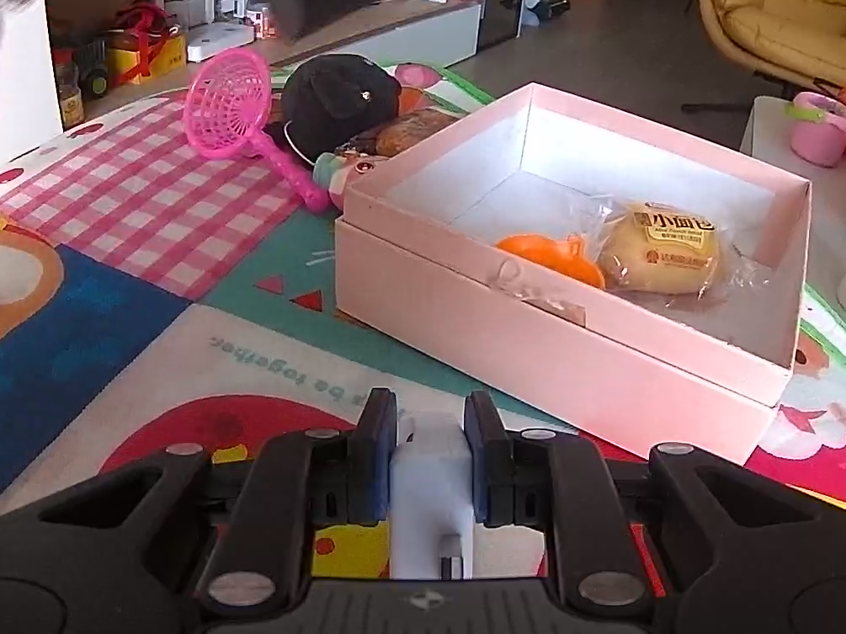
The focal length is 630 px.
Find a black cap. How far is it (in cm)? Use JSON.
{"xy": [339, 97], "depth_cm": 36.9}
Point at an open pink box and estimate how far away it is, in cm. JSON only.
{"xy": [554, 328], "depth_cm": 23.6}
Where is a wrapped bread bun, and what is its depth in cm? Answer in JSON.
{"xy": [659, 250], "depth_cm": 31.4}
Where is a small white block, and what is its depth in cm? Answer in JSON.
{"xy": [429, 497], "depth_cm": 11.0}
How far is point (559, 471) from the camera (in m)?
0.085
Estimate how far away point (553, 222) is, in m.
0.384
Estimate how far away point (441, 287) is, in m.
0.260
